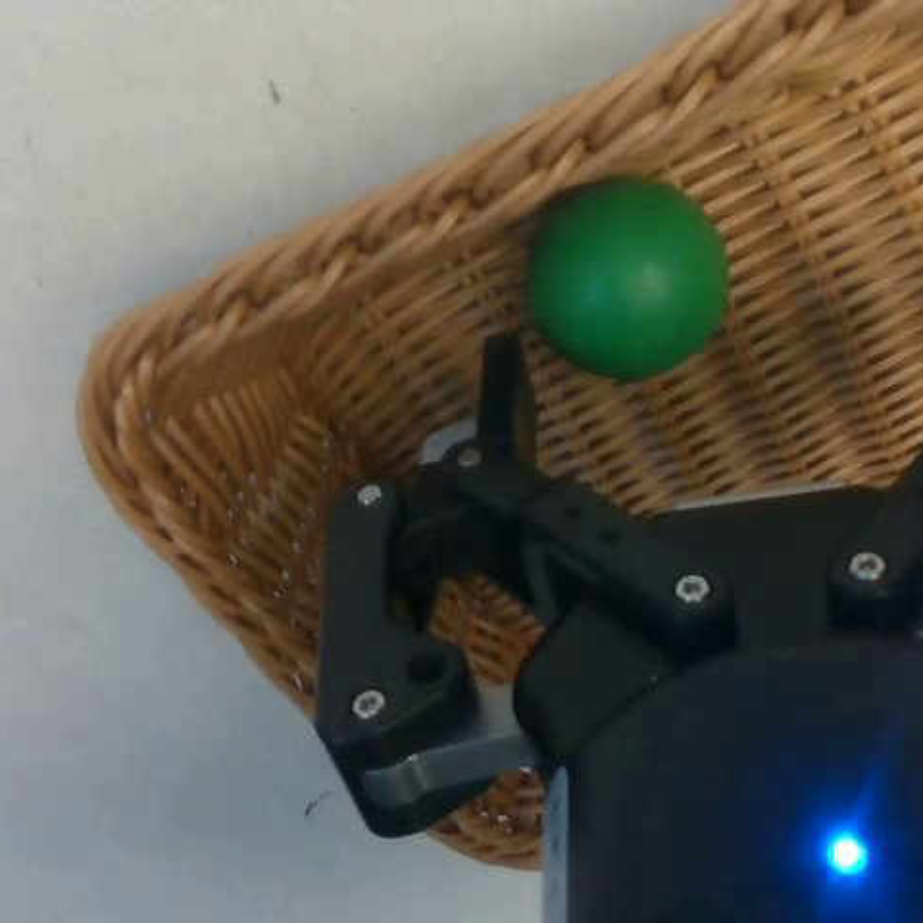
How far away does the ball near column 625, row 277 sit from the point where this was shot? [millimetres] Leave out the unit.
237
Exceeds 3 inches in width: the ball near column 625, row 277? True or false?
false
